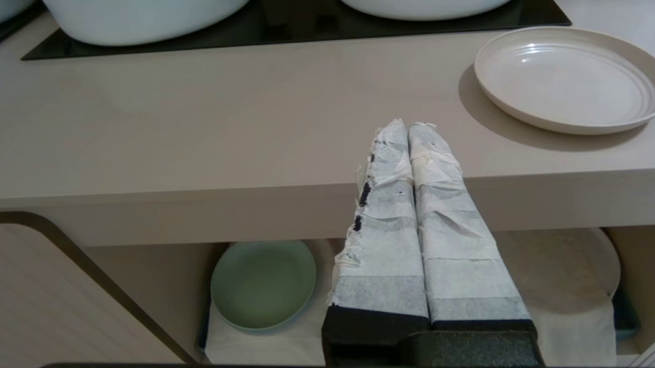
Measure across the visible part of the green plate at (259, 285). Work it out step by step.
Physical span: about 19.5 cm
Edges: (210, 287), (314, 284)
Span in pixels = sqrt((314 - 210)^2 + (287 - 284)^2) = 104 px
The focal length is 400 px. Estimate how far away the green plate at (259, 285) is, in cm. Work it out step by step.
Depth = focal length * physical span / span in pixels = 400 * 19.5 / 104 = 75.0 cm
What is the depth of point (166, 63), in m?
0.554
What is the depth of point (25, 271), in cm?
46.5
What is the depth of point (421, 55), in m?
0.523
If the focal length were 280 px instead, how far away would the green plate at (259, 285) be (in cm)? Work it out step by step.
Depth = focal length * physical span / span in pixels = 280 * 19.5 / 104 = 52.5 cm
